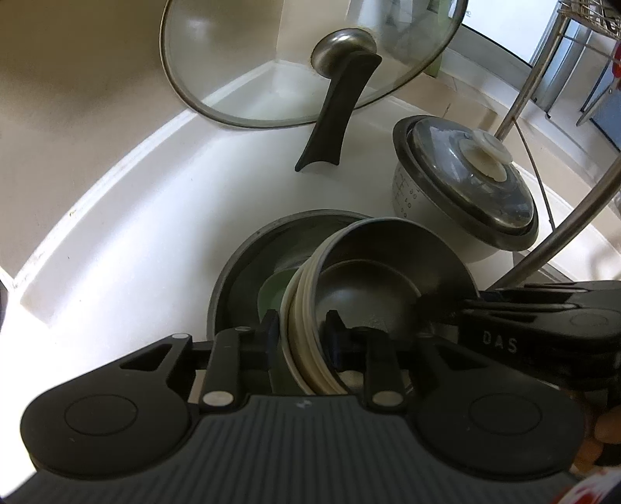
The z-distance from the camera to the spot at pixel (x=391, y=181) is 35.9 cm.
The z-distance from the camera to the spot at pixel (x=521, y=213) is 23.3 cm.
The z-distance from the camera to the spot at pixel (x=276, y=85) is 42.5 cm.
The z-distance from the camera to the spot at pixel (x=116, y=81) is 17.0 cm.
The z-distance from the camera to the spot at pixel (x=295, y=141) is 37.0 cm.
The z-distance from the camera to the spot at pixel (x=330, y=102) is 25.9 cm.
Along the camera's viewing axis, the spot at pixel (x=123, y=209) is 23.7 cm out.
